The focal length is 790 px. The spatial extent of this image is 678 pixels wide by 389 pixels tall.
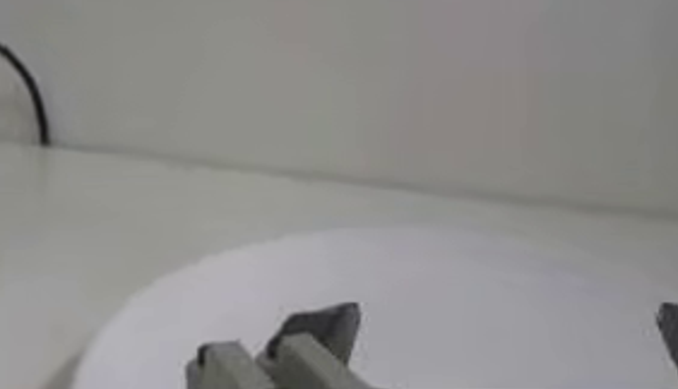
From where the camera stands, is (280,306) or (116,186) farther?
(116,186)

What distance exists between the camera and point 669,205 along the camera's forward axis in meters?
0.64

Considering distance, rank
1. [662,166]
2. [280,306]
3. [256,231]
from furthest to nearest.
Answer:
[662,166] > [256,231] > [280,306]

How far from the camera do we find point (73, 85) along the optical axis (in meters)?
0.69

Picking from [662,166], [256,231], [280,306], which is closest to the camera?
[280,306]

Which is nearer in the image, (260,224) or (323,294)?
(323,294)

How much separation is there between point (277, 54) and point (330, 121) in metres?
0.07

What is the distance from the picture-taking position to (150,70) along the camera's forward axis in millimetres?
674

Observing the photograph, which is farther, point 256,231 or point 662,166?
point 662,166

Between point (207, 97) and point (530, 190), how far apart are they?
11.03 inches

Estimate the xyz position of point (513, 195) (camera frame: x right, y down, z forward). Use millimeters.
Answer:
(149, 1, 660)

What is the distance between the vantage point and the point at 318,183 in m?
0.66

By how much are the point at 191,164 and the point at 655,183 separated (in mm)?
391

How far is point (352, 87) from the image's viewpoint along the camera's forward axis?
2.140 feet

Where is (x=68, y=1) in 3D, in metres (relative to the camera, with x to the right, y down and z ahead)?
(-0.214, -0.157, 0.667)

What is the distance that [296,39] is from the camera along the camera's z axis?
2.124ft

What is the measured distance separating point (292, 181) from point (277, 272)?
23.1cm

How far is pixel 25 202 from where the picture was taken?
0.58 m

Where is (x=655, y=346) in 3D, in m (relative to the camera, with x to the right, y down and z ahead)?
(0.171, 0.083, 0.411)

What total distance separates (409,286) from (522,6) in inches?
10.90

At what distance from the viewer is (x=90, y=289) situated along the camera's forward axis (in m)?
0.46

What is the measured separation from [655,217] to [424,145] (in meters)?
0.21

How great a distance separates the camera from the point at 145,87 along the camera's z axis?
2.230 ft
